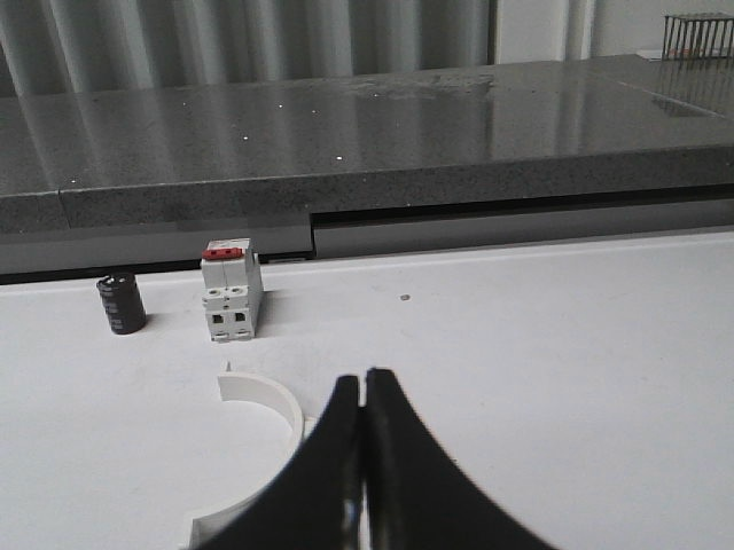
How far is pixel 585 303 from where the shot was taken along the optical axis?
1.602 ft

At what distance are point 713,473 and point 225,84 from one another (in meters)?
0.96

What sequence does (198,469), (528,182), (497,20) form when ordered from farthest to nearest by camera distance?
(497,20) > (528,182) > (198,469)

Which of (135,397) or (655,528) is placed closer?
(655,528)

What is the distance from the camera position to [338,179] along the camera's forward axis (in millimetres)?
542

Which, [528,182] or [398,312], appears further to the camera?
[528,182]

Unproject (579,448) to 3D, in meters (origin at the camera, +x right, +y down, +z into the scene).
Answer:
(0.130, 0.113, 0.343)

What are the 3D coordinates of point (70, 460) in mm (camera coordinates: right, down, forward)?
(-186, 126, 363)

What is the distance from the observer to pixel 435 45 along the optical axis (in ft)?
3.44

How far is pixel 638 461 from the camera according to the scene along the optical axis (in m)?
0.33

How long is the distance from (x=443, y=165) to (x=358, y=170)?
82 millimetres

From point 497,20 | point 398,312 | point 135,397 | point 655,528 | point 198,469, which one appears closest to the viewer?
point 655,528

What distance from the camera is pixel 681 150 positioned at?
21.39 inches

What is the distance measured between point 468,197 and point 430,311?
5.21 inches

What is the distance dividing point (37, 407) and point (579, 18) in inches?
41.72

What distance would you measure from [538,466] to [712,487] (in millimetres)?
92

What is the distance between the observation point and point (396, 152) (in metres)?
0.59

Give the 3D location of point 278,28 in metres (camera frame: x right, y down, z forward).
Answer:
(-0.152, -0.418, 1.017)

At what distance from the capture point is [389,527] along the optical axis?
2.52 inches

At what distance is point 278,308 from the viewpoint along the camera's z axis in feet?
1.68

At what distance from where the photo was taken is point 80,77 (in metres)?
1.04

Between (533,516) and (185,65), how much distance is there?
3.294ft

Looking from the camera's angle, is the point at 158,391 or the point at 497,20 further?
the point at 497,20
